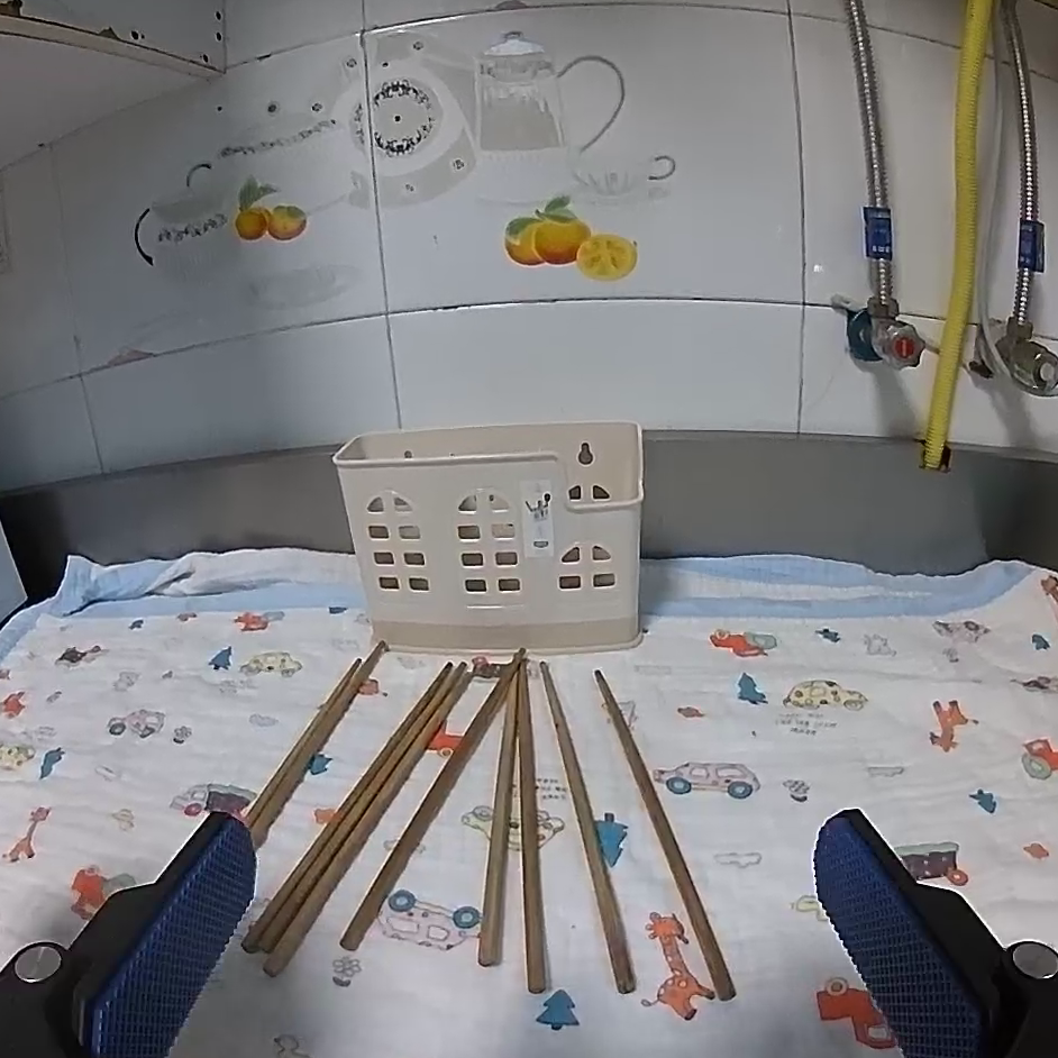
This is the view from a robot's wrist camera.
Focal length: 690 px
the cream plastic utensil holder depth from viewpoint (cm) = 43.2
the yellow hose depth (from camera) (cm) = 40.8
the cream plastic utensil holder measured width (cm) = 18.7
